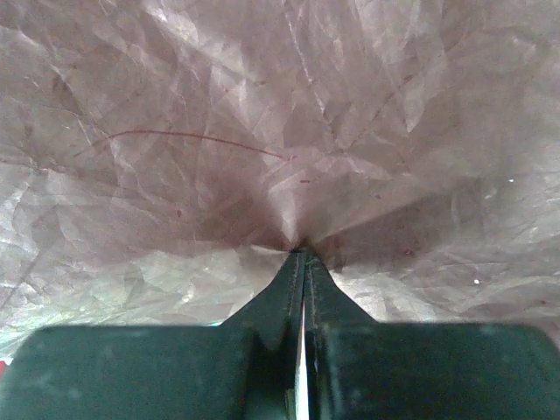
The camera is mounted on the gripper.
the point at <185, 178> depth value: 0.136 meters
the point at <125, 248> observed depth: 0.152 meters
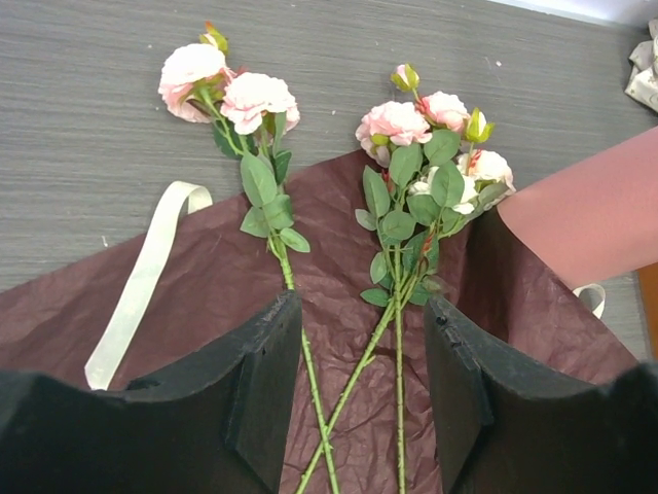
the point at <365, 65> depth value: 0.538 meters
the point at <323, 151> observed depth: 0.494 meters
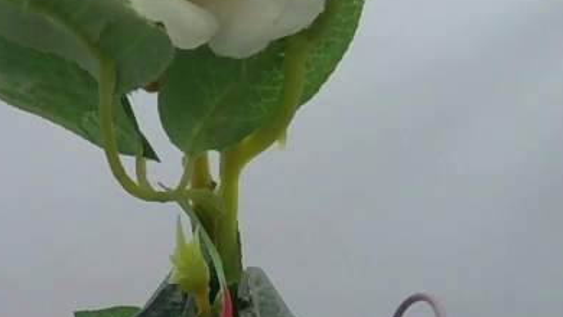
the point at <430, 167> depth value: 0.788 meters
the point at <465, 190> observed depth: 0.788 meters
